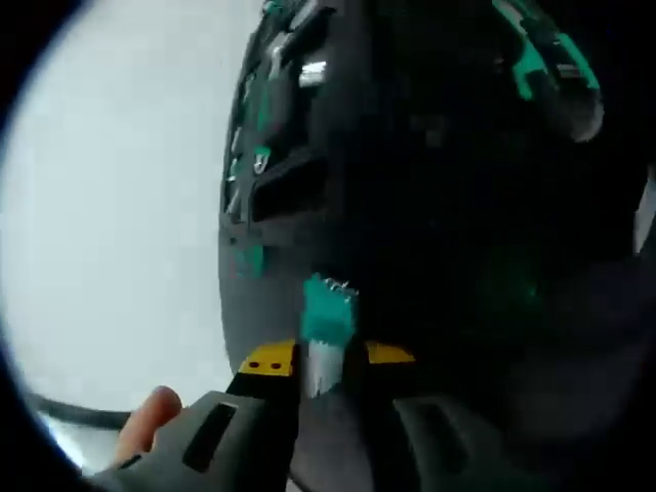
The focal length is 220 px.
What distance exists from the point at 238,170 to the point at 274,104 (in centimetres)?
11.8

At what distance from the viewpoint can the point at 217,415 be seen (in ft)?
0.148

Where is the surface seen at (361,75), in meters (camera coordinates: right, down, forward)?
(0.015, -0.085, 0.083)

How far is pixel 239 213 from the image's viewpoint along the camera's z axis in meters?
0.236

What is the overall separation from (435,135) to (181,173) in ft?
1.858

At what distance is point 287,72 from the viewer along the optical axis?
146 mm

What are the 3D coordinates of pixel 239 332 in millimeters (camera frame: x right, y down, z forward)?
(-186, 175, 385)

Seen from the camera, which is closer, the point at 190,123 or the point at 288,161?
the point at 288,161

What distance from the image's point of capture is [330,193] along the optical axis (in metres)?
0.107

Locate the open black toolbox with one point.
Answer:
(296, 194)

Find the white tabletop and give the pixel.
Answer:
(114, 205)

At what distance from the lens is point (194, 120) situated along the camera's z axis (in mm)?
424

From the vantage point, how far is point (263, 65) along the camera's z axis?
0.682ft

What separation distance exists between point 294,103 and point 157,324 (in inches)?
22.21

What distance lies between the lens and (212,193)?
487mm

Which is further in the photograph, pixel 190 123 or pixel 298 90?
pixel 190 123

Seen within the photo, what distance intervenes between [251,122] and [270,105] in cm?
6.0

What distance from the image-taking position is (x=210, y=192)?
482mm

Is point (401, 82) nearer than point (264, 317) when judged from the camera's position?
Yes
